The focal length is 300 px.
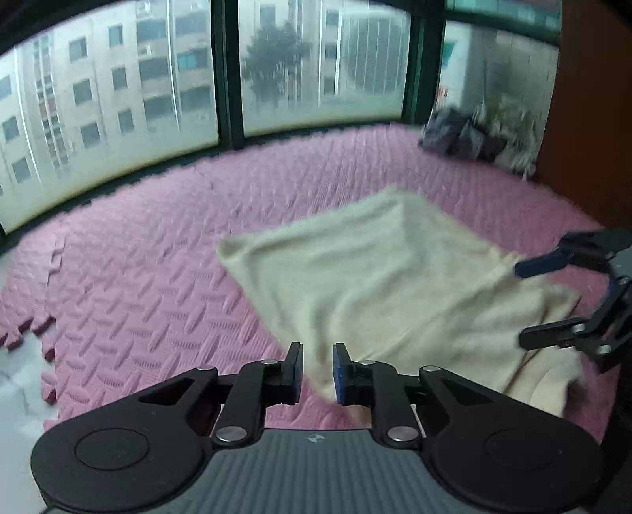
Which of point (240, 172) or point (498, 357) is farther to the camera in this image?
point (240, 172)

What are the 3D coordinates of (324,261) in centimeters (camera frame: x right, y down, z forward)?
(0.7, -1.7, 30.0)

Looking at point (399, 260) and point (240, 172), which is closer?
point (399, 260)

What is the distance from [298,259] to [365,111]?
69.8 centimetres

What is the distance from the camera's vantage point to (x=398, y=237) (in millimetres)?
328

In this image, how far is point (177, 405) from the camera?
0.225ft

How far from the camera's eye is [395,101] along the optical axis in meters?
0.813

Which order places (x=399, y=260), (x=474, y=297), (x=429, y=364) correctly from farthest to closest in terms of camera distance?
(x=399, y=260) → (x=474, y=297) → (x=429, y=364)

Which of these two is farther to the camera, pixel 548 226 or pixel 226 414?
pixel 548 226

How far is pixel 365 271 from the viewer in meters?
0.290

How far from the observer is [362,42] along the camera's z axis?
61.4cm

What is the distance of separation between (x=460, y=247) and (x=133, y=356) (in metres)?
0.364

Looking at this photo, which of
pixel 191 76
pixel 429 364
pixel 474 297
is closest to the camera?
pixel 429 364

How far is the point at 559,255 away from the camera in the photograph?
0.203 metres

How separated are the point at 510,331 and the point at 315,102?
70.4 centimetres

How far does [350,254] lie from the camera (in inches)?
12.17

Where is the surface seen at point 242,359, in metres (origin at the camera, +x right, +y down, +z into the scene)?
(-0.059, 0.064, 0.219)

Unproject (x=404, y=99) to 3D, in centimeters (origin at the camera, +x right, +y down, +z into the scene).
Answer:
(29.0, -60.0, 81.9)

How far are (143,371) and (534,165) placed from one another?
2.682 feet

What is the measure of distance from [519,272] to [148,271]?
39.1 centimetres

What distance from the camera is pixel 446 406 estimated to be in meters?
0.069

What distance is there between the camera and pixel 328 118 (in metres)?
0.727

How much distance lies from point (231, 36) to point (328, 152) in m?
0.336
